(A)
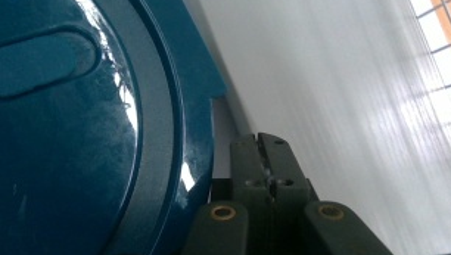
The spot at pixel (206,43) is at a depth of 166 mm.
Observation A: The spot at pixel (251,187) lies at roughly 81 mm from the camera.
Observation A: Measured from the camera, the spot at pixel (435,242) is 188 mm away.
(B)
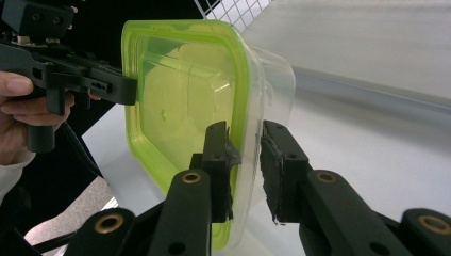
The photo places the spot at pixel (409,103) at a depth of 231 mm.
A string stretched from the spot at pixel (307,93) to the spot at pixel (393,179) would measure 139 mm.
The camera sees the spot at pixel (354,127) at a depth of 243 mm.
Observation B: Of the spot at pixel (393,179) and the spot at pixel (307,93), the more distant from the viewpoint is the spot at pixel (307,93).
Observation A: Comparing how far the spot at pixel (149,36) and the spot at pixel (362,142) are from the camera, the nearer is the spot at pixel (149,36).
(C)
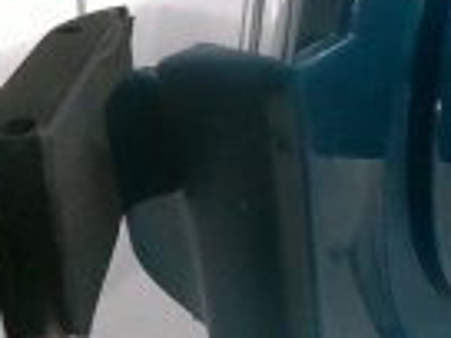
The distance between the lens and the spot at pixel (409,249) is 104 mm.
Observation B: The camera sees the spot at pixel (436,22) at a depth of 253 mm.
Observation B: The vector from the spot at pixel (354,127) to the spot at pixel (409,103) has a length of 55 mm.
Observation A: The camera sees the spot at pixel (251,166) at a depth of 92 mm.
